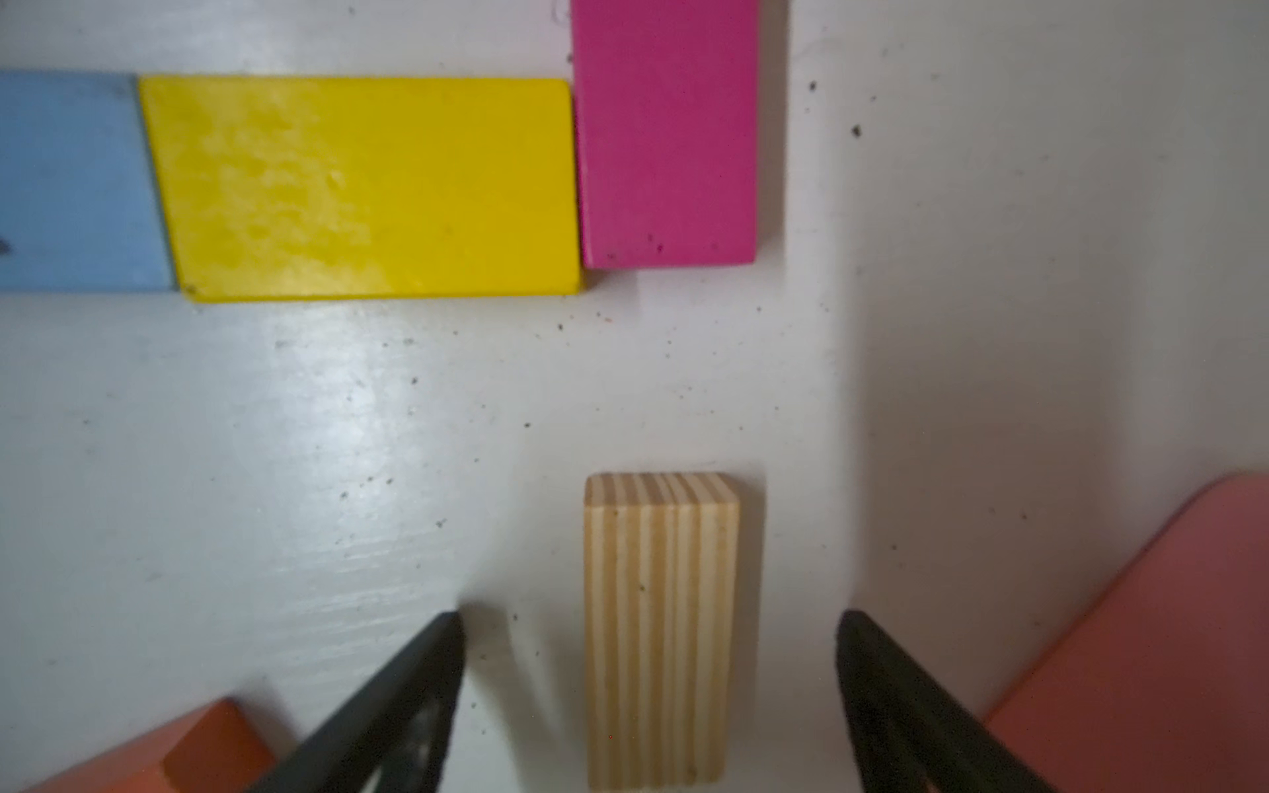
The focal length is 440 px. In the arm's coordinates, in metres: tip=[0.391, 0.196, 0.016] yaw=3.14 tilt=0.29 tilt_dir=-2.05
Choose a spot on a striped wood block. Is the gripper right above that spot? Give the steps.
Striped wood block: at (658, 618)
Where the gripper would land: (648, 641)
Offset right in the picture ≈ 0.002 m
Offset up in the picture ≈ 0.008 m
Picture right, in the arm's axes = (cos(yaw), sin(yaw)) = (cos(3.14), sin(3.14)) = (-1.000, 0.002)
Picture up, in the arm's axes = (-sin(yaw), cos(yaw)) = (-0.002, -1.000)
Move = offset right · picture right + offset up · picture up = 0.002 · (-1.000, 0.002) + 0.008 · (-0.002, -1.000) = (-0.002, -0.008) m
New position = tip + move = (0.391, 0.196) + (-0.002, -0.008) = (0.389, 0.188) m
Length of the move = √((-0.002)² + (-0.008)²) = 0.008 m
Lined up (within 0.02 m)? 0.008 < 0.02, so yes
